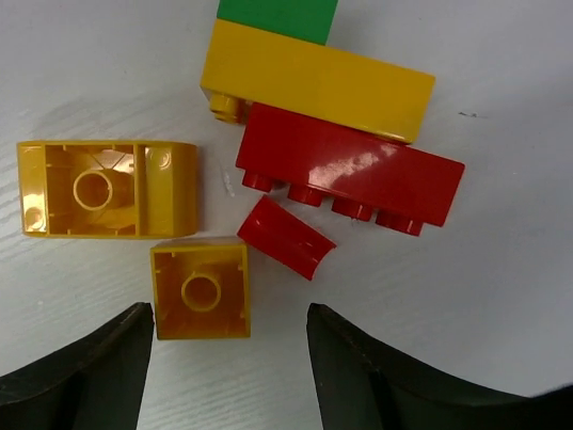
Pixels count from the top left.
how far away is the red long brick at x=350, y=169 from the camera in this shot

Around 11.9cm.

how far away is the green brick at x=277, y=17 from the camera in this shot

Around 11.3cm.

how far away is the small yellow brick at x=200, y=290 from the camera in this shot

Around 14.1cm.

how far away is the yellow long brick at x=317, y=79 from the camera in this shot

Around 11.5cm.

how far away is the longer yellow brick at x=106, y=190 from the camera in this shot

Around 13.8cm.

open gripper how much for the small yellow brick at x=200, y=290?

Around 3.1cm.

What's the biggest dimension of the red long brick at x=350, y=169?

Around 6.2cm.

